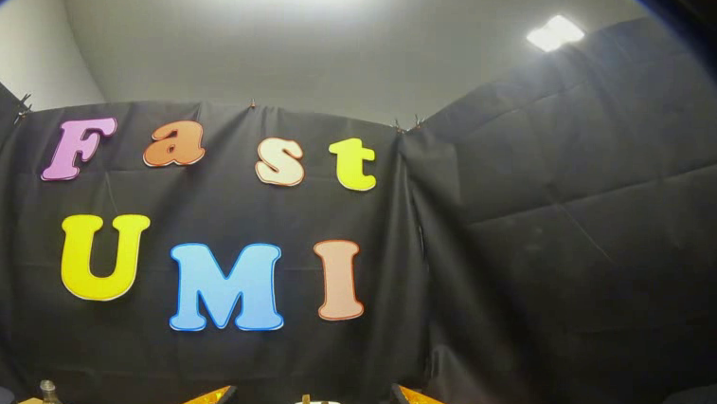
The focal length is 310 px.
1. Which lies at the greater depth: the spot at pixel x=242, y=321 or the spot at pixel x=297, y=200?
I think the spot at pixel x=297, y=200.
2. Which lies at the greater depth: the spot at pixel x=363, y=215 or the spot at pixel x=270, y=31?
I think the spot at pixel x=270, y=31.
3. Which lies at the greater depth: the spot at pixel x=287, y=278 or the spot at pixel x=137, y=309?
I think the spot at pixel x=287, y=278.
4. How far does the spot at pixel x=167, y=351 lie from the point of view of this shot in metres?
0.712 meters, roughly.
